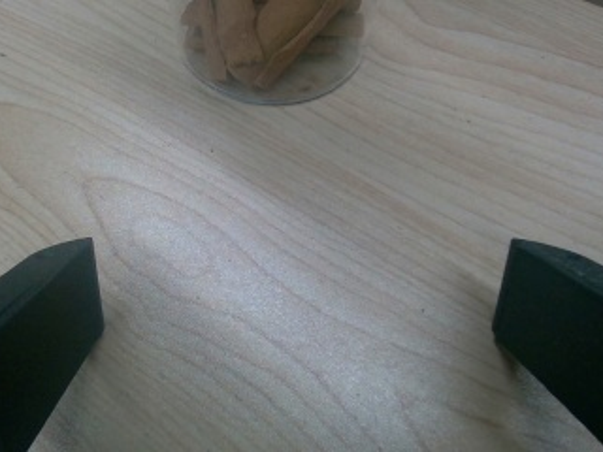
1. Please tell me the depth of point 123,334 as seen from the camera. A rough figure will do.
About 0.07 meters.
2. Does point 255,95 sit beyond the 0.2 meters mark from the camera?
No.
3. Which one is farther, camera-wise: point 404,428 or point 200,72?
Point 200,72.
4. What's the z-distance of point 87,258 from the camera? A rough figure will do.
About 0.06 meters.
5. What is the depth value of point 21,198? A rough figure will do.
About 0.09 meters.
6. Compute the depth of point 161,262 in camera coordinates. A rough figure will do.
About 0.08 meters.
